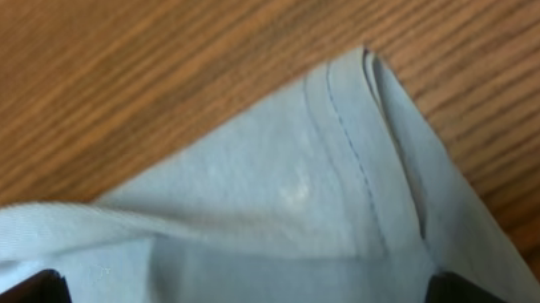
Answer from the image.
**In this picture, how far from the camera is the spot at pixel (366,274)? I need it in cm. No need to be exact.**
roughly 11 cm

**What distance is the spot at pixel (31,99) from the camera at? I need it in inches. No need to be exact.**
roughly 6 in

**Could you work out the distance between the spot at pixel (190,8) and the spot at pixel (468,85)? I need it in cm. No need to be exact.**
roughly 9 cm

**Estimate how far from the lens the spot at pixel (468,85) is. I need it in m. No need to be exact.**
roughly 0.11 m

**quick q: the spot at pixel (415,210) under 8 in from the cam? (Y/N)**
Y

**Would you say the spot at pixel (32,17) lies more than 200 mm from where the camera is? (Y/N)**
N

